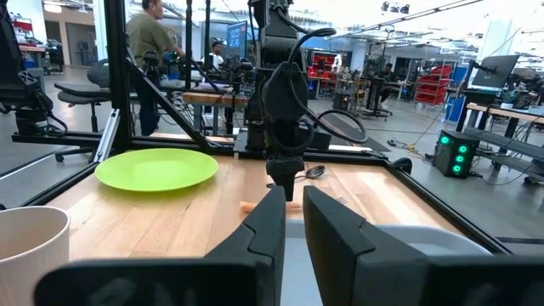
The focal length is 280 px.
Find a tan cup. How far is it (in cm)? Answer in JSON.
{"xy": [35, 226], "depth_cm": 24.8}
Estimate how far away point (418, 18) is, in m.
5.164
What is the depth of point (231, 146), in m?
0.780
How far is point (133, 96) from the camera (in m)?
0.782
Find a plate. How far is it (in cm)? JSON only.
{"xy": [150, 170], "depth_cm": 61.8}
